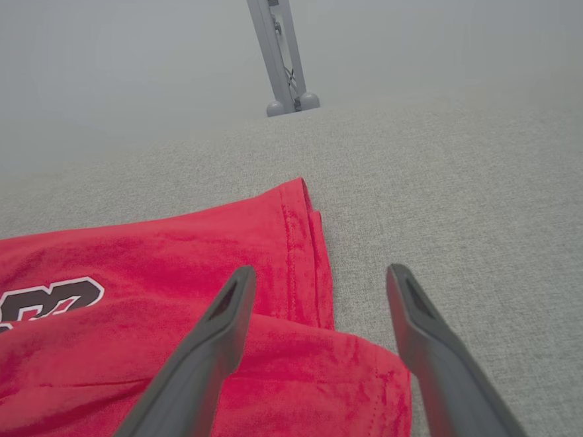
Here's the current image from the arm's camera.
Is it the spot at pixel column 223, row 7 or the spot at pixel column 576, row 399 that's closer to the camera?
the spot at pixel column 576, row 399

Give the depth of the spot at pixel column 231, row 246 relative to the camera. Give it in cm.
around 20.1 cm

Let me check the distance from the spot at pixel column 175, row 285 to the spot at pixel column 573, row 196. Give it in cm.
around 25.4 cm

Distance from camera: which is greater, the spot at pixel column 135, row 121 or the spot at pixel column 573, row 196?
the spot at pixel column 135, row 121

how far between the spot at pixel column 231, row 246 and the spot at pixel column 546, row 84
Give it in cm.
around 33.5 cm

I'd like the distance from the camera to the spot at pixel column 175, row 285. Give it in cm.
around 20.0 cm

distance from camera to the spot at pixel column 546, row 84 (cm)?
around 29.6 cm

